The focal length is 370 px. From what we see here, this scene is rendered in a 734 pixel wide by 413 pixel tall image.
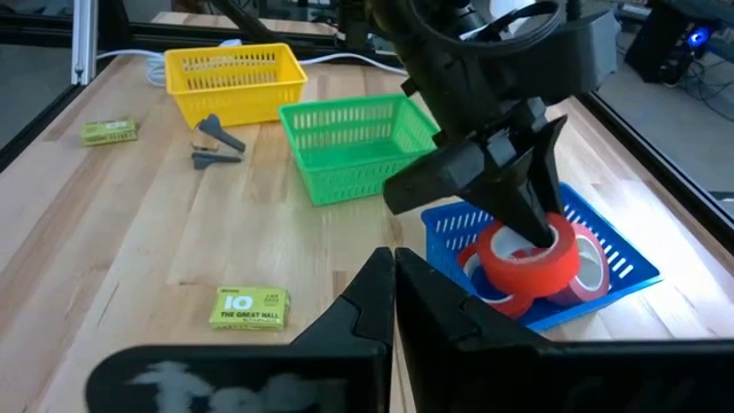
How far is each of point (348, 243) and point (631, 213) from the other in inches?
12.53

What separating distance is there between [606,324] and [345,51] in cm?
51.9

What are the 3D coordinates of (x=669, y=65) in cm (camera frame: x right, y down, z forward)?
(234.9, -108.2, 286.6)

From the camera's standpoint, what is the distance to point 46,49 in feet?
1.857

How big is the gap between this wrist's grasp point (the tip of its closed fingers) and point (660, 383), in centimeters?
7.5

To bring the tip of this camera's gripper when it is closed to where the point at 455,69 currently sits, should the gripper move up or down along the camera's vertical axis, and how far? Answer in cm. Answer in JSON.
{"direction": "up", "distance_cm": 10.1}

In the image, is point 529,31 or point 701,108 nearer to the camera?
point 529,31

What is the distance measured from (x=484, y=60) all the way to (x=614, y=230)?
188 millimetres

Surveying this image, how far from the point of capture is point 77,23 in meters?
0.503

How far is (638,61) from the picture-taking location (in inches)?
120.53

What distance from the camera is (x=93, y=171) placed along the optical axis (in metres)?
0.374

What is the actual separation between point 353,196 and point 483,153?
0.177 meters

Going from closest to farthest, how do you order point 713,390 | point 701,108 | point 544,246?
point 713,390 → point 544,246 → point 701,108

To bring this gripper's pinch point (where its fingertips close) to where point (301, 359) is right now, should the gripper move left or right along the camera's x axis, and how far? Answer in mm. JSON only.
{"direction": "left", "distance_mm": 16}

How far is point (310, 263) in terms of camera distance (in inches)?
12.61

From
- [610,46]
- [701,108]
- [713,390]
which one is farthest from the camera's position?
[701,108]

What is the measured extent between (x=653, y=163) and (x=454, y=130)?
38.1 cm

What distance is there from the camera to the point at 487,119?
22.9 centimetres

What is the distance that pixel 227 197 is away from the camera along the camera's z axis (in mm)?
366

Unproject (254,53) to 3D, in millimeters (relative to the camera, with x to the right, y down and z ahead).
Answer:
(-155, -211, 517)

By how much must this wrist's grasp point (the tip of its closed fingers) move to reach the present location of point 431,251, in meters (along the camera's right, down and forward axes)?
(0.043, 0.019, 0.194)

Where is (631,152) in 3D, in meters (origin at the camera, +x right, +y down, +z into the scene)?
(0.359, -0.073, 0.501)

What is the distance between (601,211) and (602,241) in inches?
4.59

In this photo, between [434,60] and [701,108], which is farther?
[701,108]

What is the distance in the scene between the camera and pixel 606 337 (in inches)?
11.67

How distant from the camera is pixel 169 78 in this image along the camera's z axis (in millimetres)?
430

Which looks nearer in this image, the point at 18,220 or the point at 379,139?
the point at 18,220
